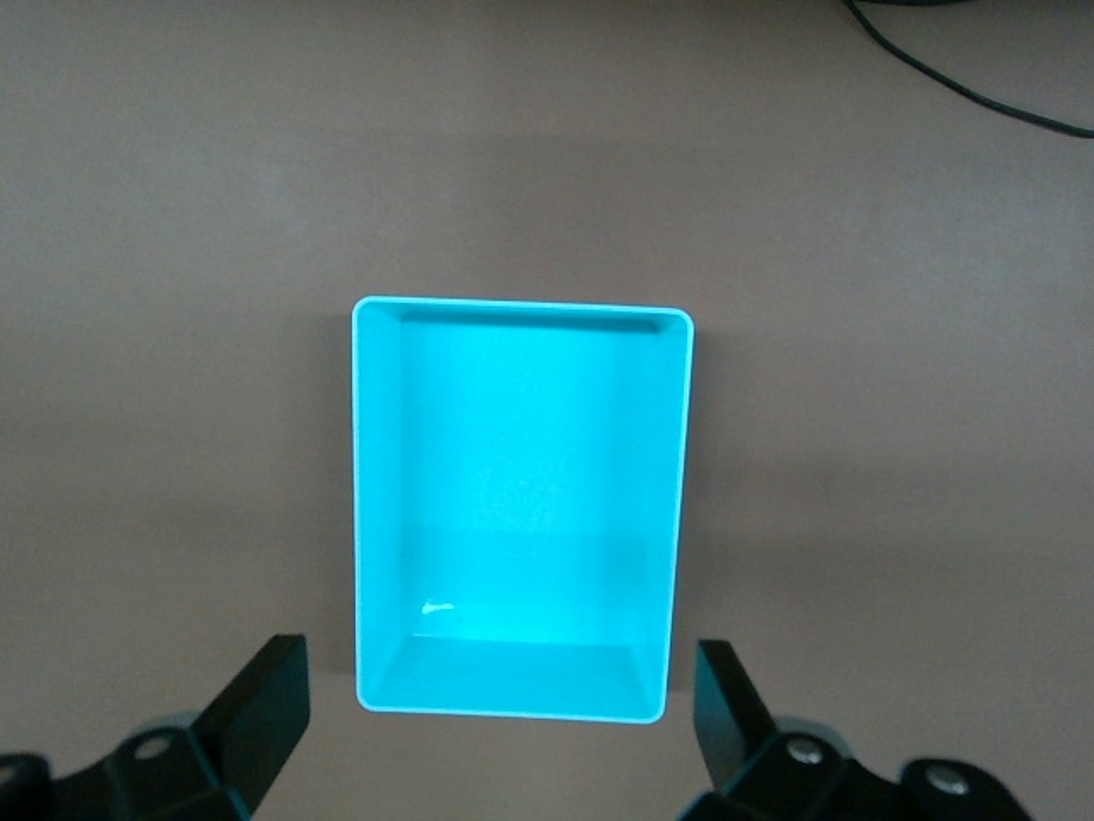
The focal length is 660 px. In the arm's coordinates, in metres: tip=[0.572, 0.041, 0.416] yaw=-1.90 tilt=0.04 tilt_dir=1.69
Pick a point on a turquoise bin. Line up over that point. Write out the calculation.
Turquoise bin: pixel (522, 426)
Spot straight below the gripper: (550, 421)
Error right in the image ~ -0.024 m
Error up in the image ~ -0.004 m
Image right, in the arm's axes = (cos(yaw), sin(yaw)) = (cos(-1.90), sin(-1.90)) = (-0.323, -0.946)
Image up, in the arm's axes = (-sin(yaw), cos(yaw)) = (0.946, -0.323)
Move = error right * image right + error up * image up = -0.024 * (-0.323, -0.946) + (-0.004) * (0.946, -0.323) = (0.004, 0.024) m
New position = tip + move = (0.572, 0.041) + (0.004, 0.024) = (0.576, 0.065) m
Distance to move = sqrt(0.004**2 + 0.024**2) = 0.024 m
Lined up to begin with (within 0.02 m)? 0.024 >= 0.02, so no
